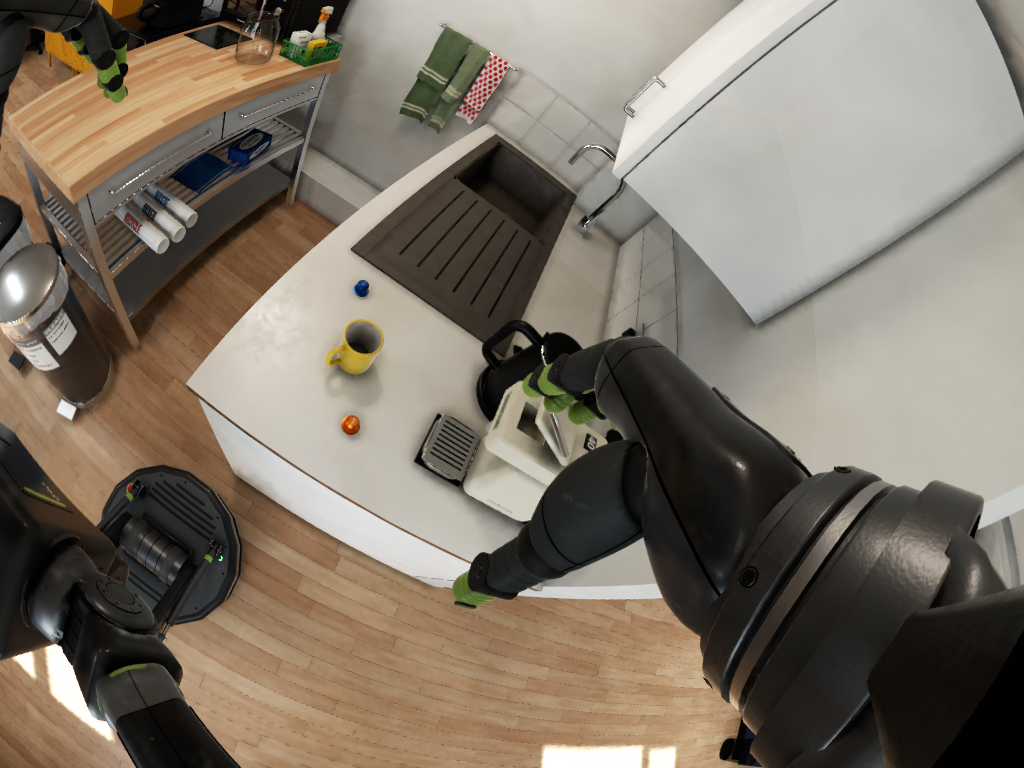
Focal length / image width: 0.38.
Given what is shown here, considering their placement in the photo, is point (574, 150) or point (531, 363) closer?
point (531, 363)

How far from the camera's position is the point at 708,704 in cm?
197.9

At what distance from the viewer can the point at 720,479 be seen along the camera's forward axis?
0.070 meters

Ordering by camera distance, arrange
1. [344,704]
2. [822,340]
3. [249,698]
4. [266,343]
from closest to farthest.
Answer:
[822,340] < [266,343] < [249,698] < [344,704]

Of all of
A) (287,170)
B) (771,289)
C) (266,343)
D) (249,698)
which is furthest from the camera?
(287,170)

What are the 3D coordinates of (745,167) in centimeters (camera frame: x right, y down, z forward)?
(36.4, -33.7, 46.2)

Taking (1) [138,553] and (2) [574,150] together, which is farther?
(2) [574,150]

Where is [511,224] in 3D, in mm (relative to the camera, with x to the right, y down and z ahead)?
(-2, -533, 1222)

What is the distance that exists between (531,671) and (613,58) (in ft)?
8.939

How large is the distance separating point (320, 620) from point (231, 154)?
6.315 feet

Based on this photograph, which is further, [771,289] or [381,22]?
[381,22]

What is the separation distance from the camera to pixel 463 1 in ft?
3.440

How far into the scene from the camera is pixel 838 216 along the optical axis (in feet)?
1.454

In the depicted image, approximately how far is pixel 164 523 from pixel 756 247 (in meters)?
1.678

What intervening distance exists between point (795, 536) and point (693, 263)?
1.142m

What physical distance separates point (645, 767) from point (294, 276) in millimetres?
3096

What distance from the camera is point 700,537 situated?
6.6 centimetres

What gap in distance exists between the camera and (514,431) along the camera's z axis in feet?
1.894

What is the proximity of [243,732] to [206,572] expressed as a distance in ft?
2.348

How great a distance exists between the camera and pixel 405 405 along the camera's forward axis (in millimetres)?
767

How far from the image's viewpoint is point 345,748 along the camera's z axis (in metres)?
0.940

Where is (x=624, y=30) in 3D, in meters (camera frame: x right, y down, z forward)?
(0.436, -1.370, 1.015)

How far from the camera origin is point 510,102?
4.555ft
